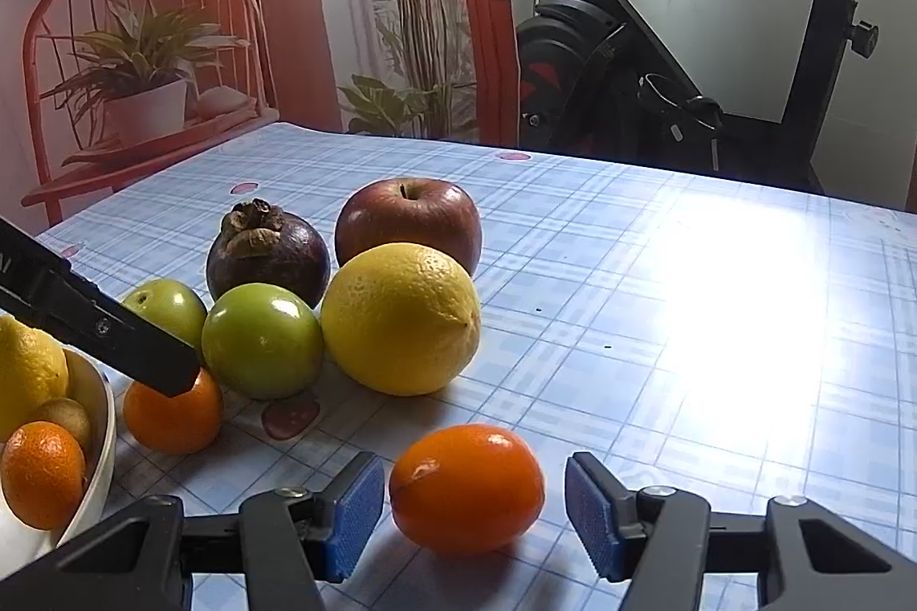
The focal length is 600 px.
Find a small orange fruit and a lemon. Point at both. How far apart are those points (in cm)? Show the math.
Small orange fruit: pixel (467, 488), depth ≈ 13.4 cm
Lemon: pixel (401, 307), depth ≈ 20.0 cm
Gap in the image plane ≈ 4.8 cm
Depth gap = 20.0 - 13.4 = 6.6 cm
Straight-line distance = √(gap in the image plane² + depth gap²) = √(4.8² + 6.6²) = 8.2 cm
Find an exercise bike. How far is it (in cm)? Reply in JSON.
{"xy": [601, 86], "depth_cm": 109.3}
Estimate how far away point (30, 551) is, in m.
0.162
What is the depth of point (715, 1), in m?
1.094
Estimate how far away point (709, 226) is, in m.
0.330
